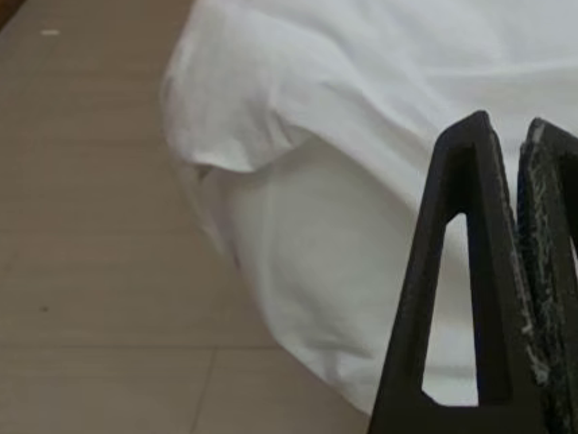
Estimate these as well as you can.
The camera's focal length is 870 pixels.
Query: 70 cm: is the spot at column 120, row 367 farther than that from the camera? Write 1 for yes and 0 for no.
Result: 1
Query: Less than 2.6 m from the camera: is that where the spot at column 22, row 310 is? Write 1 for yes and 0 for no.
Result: 1
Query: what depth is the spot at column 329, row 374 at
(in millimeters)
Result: 586 mm.
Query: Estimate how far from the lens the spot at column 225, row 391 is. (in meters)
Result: 0.989 m.
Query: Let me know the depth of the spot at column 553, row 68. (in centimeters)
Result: 42.3 cm.
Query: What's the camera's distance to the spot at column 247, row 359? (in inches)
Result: 40.1 in.
